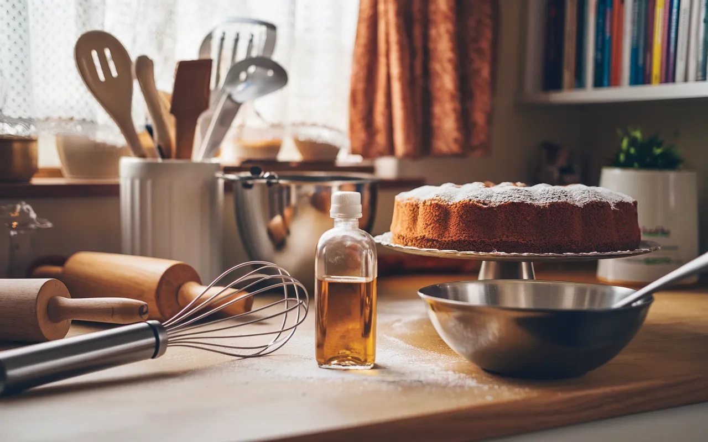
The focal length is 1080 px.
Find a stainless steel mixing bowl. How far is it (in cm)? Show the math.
Position in the image: (533, 324)
Endpoints: (429, 315), (637, 330)
Span in pixels = √((637 - 429)² + (330 - 315)²) = 209 px
Real span ≈ 17.4 cm
Distance = focal length × real span / span in pixels = 1080 × 17.4 / 209 = 89.9 cm
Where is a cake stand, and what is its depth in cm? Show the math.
Position in the image: (512, 259)
Endpoints: (374, 238), (659, 249)
Span in pixels = √((659 - 374)² + (249 - 238)²) = 285 px
Real span ≈ 29.7 cm
Distance = focal length × real span / span in pixels = 1080 × 29.7 / 285 = 112.5 cm
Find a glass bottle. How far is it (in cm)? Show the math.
Position in the image: (345, 289)
Endpoints: (345, 368), (346, 191)
Span in pixels = √((346 - 345)² + (368 - 191)²) = 177 px
Real span ≈ 15.6 cm
Distance = focal length × real span / span in pixels = 1080 × 15.6 / 177 = 95.2 cm
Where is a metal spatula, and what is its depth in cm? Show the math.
Position in the image: (229, 53)
Endpoints: (194, 151), (253, 19)
Span in pixels = √((253 - 194)² + (151 - 19)²) = 145 px
Real span ≈ 17.9 cm
Distance = focal length × real span / span in pixels = 1080 × 17.9 / 145 = 133.3 cm
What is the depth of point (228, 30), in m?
1.36
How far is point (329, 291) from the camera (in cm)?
94.5
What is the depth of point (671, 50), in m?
1.36
